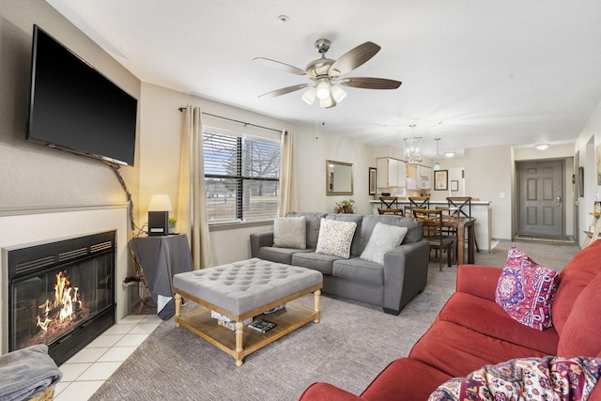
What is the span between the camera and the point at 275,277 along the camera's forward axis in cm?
242

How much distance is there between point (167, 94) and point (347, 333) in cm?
330

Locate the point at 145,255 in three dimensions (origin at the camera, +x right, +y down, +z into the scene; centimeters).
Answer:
(-154, 55, 281)

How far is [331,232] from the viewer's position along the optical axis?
3480mm

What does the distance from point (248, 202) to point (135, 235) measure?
1642mm

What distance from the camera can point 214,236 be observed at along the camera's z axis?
3.87m

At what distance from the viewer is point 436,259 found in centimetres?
507

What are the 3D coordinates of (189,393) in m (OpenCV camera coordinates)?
(-0.66, 1.13, 1.67)

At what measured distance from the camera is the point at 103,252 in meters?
2.51

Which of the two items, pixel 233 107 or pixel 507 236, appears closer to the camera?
pixel 233 107

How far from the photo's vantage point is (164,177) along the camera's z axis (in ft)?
11.2

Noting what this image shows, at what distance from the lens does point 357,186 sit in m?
6.60

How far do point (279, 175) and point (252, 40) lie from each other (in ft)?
8.22

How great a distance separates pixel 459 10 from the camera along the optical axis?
199 cm

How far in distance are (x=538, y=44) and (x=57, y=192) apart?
3978 millimetres

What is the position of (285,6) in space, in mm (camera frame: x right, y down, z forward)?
(-107, -1339, 1956)

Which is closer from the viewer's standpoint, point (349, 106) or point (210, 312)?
point (210, 312)

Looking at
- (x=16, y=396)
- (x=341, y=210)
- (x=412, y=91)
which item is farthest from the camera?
(x=341, y=210)

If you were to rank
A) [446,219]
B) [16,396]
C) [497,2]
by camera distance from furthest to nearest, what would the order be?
[446,219]
[497,2]
[16,396]

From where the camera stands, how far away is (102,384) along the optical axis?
1.76 meters

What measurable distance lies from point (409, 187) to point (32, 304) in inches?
316

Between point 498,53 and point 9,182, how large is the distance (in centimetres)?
382

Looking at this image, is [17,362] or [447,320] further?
[447,320]
